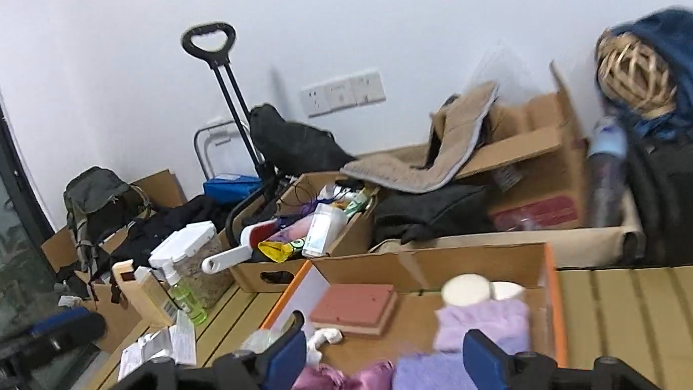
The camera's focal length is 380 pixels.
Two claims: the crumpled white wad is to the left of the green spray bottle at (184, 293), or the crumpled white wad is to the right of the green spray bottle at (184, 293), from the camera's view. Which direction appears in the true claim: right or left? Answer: right
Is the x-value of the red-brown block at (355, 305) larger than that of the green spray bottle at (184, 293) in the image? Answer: yes
